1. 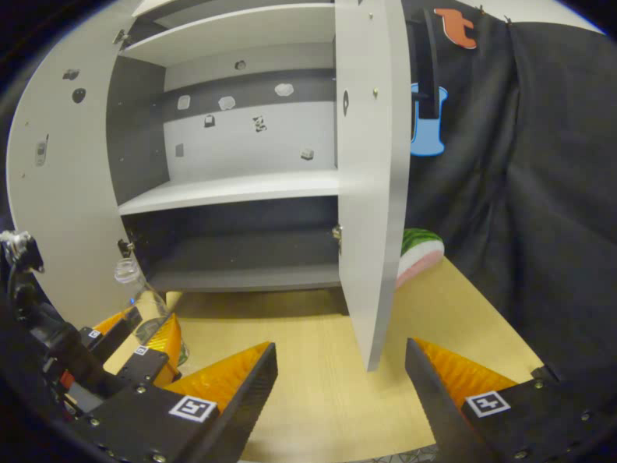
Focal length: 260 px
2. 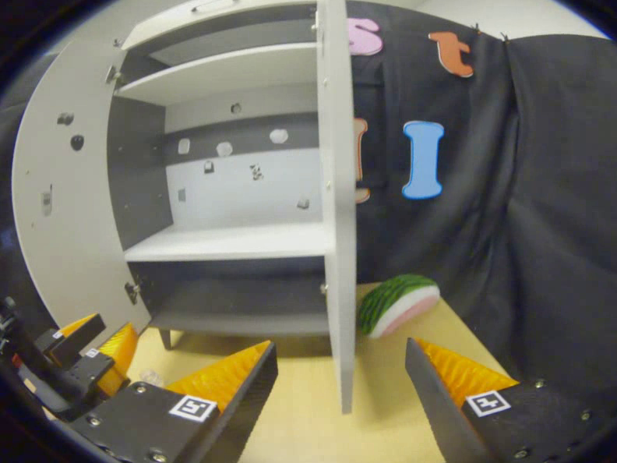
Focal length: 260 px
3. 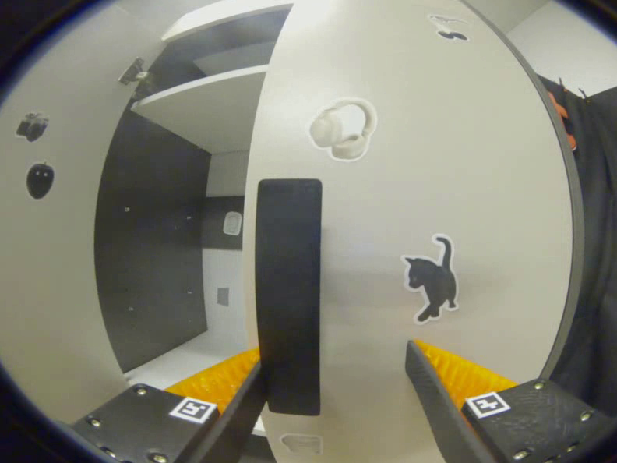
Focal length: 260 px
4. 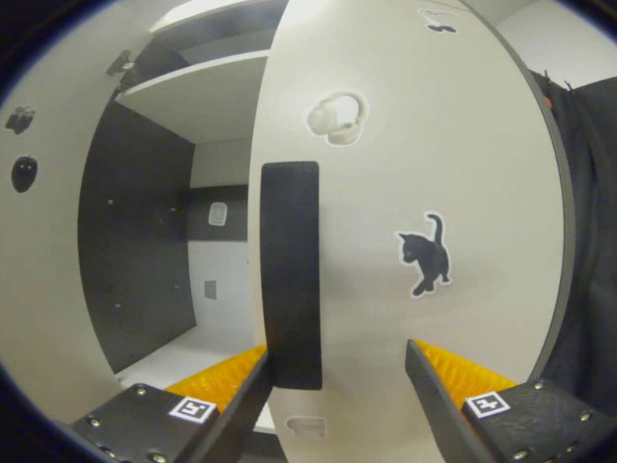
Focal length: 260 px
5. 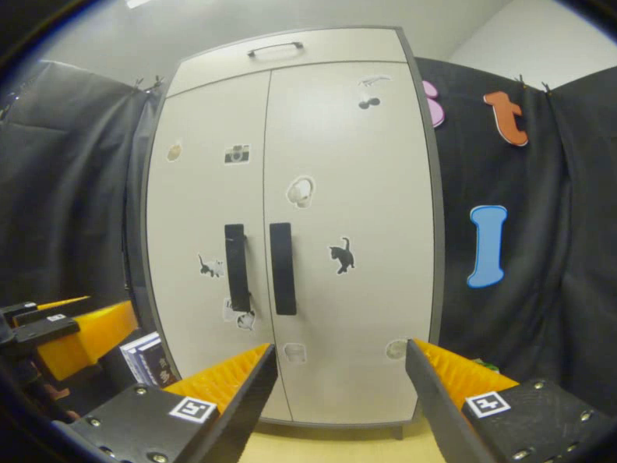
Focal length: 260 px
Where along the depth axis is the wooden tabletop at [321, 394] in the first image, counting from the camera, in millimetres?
355 mm.

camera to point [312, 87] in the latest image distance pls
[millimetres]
355 mm.

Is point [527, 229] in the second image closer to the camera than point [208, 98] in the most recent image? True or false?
False.

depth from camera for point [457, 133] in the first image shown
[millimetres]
680 mm.

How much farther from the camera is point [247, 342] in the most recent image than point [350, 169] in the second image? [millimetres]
228 mm.

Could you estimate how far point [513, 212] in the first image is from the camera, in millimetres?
705 mm.

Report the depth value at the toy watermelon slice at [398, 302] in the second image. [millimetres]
572 mm.

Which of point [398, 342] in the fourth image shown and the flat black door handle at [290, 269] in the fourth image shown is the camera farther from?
Point [398, 342] in the fourth image shown.

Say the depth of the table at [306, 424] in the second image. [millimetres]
349 mm.

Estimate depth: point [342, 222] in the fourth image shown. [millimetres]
149 mm.

